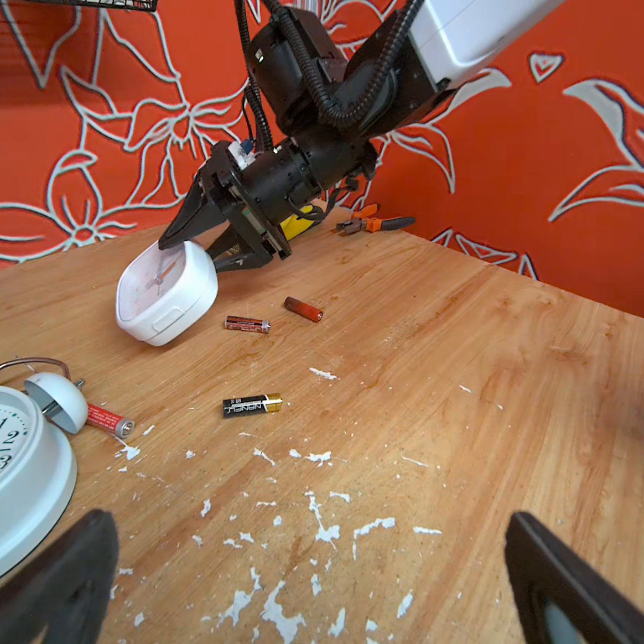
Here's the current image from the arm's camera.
Could the gripper sweep through the whole right half of the photo and hit the white alarm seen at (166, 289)?
No
Would pushing the black-and-gold AA battery seen at (265, 402) to the right, as seen from the camera, move it toward the white alarm?
No
From the camera's own point of view, is the red battery seen at (107, 420) toward its right or left?
Left
If a divider were set up midway between the black-and-gold AA battery seen at (265, 402) and the red battery seen at (107, 420), which compartment would the red battery seen at (107, 420) end up in, from the camera's view: right or left?
Left
